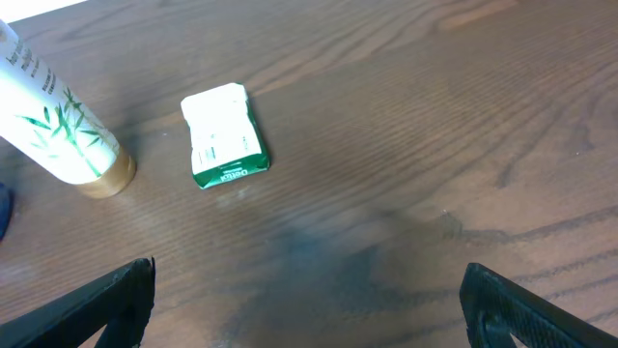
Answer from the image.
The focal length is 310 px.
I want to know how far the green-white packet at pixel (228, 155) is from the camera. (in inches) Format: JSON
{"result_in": 9.2}
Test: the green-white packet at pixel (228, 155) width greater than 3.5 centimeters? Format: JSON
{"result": true}
